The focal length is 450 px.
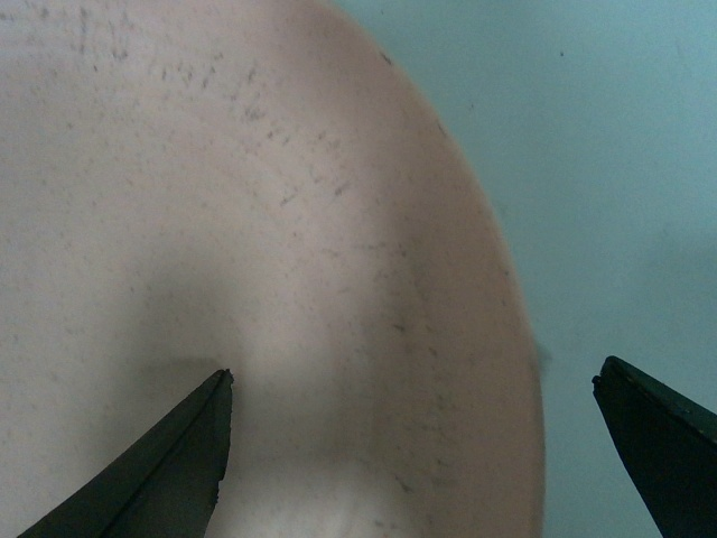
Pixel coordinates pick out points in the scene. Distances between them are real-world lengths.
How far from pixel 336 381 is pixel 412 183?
50 millimetres

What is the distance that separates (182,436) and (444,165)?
73 millimetres

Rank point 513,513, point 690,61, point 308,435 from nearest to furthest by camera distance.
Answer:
point 513,513
point 308,435
point 690,61

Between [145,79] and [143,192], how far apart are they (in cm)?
2.9

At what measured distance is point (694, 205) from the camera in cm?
12.2

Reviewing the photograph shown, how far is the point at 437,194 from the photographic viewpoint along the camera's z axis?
0.317ft

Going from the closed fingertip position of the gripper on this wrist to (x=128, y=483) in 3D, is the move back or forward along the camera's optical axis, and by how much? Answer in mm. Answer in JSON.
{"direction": "back", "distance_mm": 33}

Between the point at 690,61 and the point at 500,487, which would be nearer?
the point at 500,487

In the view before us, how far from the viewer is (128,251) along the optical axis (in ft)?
0.374

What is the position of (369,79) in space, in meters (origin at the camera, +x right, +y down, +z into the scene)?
(0.002, -0.043, 0.098)

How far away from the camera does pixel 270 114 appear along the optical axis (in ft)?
0.363

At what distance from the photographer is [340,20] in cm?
9.6

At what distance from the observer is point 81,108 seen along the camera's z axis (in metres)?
0.118

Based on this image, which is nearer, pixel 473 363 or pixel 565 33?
pixel 473 363

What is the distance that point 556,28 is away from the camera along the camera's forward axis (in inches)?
5.07

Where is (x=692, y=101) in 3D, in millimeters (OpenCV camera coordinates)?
(95, -49, 126)

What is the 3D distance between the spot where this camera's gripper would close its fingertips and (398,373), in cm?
0.4

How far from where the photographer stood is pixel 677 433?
7.7cm

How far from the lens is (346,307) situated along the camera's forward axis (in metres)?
0.110

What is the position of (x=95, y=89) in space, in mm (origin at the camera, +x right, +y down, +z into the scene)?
(-70, -49, 117)

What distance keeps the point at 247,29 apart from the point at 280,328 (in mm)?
72

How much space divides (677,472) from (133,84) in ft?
0.486

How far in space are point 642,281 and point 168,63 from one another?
137mm

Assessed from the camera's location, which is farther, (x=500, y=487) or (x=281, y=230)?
(x=281, y=230)

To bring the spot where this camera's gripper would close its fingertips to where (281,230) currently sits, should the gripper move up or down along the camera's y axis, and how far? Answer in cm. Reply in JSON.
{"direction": "up", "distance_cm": 3.4}

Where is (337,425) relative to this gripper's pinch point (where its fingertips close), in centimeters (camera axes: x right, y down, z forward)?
(-1.3, 1.4, 0.6)

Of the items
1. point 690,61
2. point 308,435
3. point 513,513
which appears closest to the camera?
point 513,513
